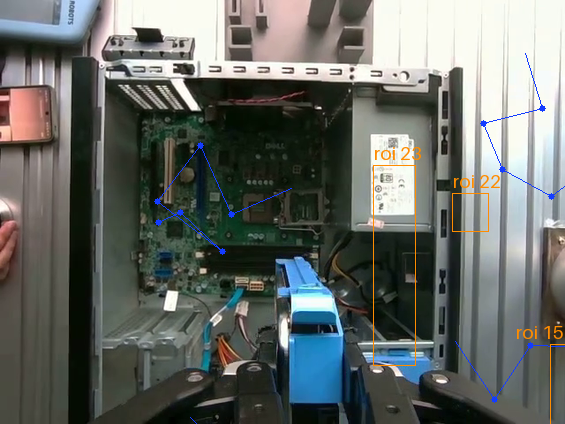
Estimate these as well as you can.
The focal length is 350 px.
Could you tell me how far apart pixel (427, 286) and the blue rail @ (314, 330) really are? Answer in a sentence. The distance is about 23 centimeters.
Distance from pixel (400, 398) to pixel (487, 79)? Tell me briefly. About 54 centimeters apart.
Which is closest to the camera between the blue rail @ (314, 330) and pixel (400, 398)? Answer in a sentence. The nearer one is pixel (400, 398).
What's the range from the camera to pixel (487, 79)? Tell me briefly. Looks like 50 centimeters.
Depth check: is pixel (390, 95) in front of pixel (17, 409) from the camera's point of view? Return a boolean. true
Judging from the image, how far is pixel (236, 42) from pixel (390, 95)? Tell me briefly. Roughly 24 centimeters in a straight line.
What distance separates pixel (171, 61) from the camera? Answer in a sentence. The camera is 31 centimeters from pixel (171, 61).
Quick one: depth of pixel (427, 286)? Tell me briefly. Around 33 centimeters.
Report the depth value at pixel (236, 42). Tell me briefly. 46 centimeters or so.
